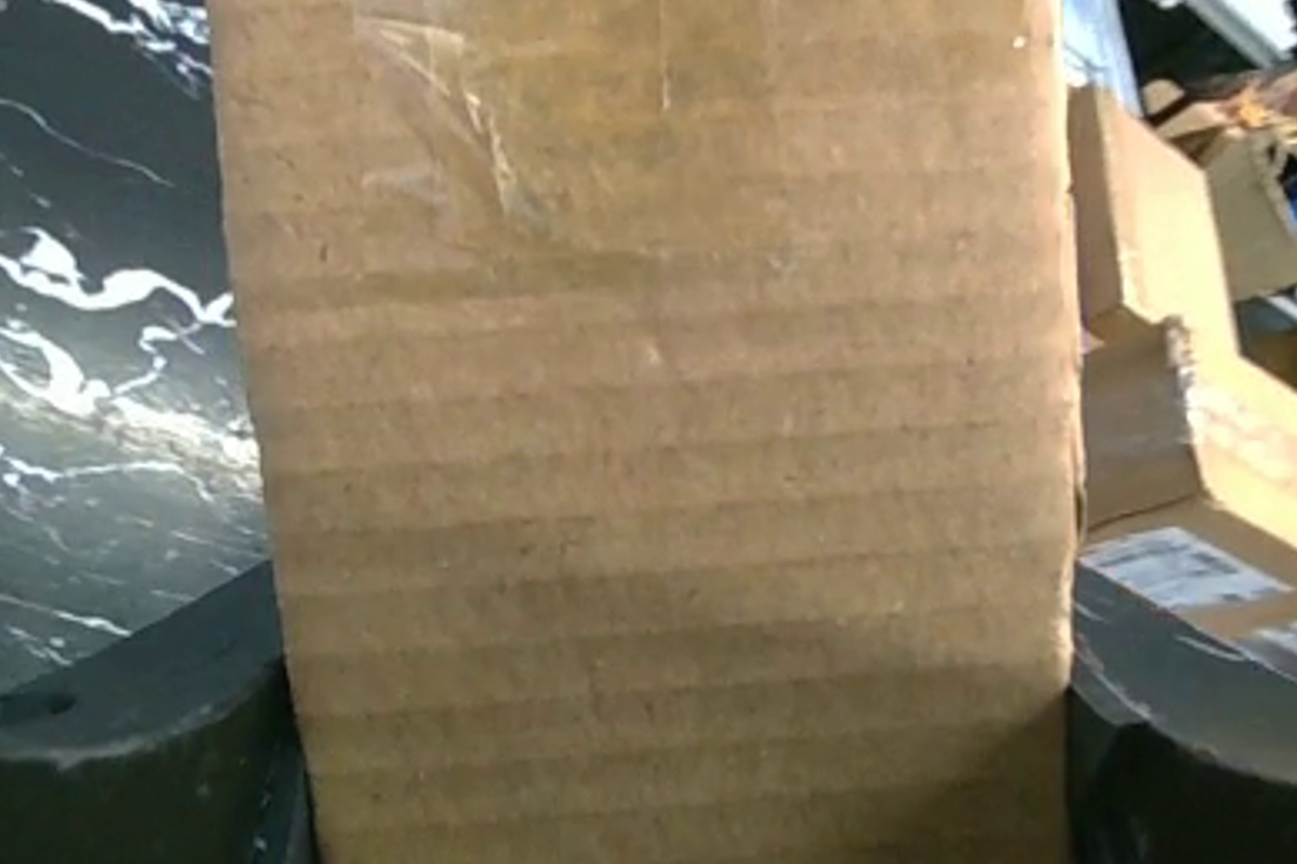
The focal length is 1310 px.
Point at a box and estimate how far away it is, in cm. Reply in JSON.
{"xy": [638, 91], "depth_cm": 8.0}
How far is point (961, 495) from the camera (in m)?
0.083
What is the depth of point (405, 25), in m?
0.079
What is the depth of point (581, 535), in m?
0.083
